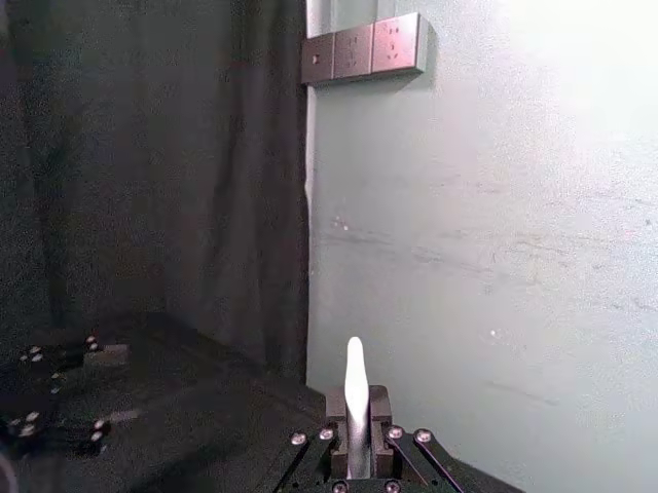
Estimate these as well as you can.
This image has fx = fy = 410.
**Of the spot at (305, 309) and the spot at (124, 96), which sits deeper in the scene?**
The spot at (305, 309).

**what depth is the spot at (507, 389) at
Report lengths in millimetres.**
685 mm.

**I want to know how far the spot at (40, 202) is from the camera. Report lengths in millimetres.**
669 mm.

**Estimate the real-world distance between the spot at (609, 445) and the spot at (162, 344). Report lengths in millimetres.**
715 mm.

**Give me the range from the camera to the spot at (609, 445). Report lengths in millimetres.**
600 mm.

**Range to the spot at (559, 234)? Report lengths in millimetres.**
611 mm.

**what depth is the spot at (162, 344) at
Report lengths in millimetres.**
678 mm.

